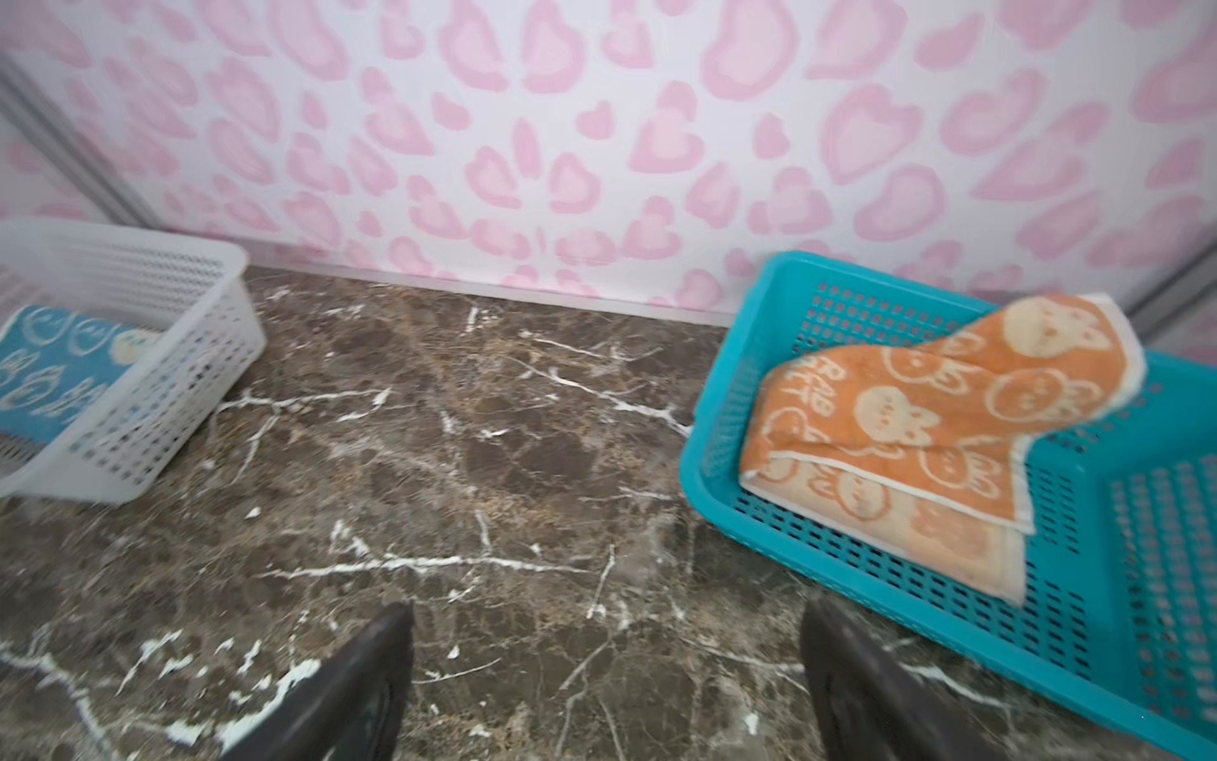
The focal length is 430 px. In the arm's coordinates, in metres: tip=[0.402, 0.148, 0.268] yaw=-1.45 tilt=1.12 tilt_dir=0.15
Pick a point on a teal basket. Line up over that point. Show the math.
Teal basket: at (1109, 640)
Going straight down, the gripper lands at: (623, 693)
Error right in the image ≈ 0.349 m
Error up in the image ≈ 0.026 m
Image right, in the arm's axes = (cos(yaw), sin(yaw)) = (cos(-1.45), sin(-1.45)) = (0.121, -0.993)
Image up, in the arm's axes = (-sin(yaw), cos(yaw)) = (0.993, 0.121)
Move = error right × image right + error up × image up = 0.349 × (0.121, -0.993) + 0.026 × (0.993, 0.121) = (0.068, -0.343) m
Goal = tip + move = (0.402, 0.148) + (0.068, -0.343) = (0.470, -0.195) m
Length of the move = √(0.068² + (-0.343)²) = 0.350 m
Lined up before the move (within 0.02 m)? 0.350 ≥ 0.02, so no
